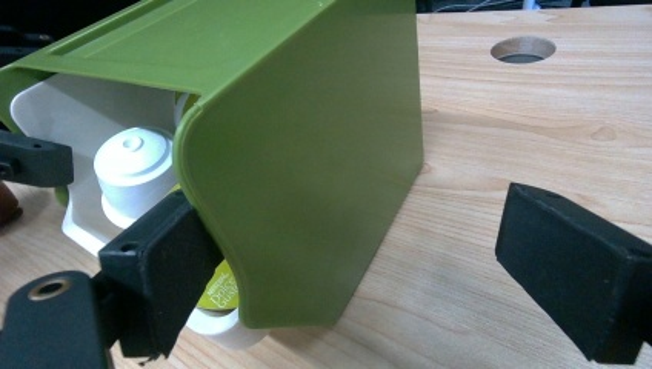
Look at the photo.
Q: Give an estimate of the distance between the surface at (x=506, y=260) and the tray @ (x=60, y=122). (Unit: millimeters) Roughly is fine. Return JSON.
A: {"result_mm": 199}
Q: What is the distance between the camera and the tray @ (x=60, y=122)? (Unit: millimeters) Roughly is fine. Return JSON.
A: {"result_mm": 162}
Q: How far back from the lens is the surface at (x=506, y=260)? (Unit: millimeters) Roughly is fine. Return JSON.
A: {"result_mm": 90}
Q: Give the depth of the surface at (x=545, y=245) relative to the camera. (Unit: millimeters) Roughly is fine. Return JSON.
A: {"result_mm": 76}
Q: Which one's nearer, the surface at (x=565, y=208) or the surface at (x=415, y=179)? Return JSON.
A: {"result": "surface at (x=565, y=208)"}
Q: is the surface at (x=97, y=165) behind the surface at (x=123, y=279) depth-wise
Return JSON.
A: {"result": true}
Q: What's the z-distance of the surface at (x=262, y=309) from the camera? (Unit: millimeters) Roughly is fine. Return JSON.
A: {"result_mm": 103}
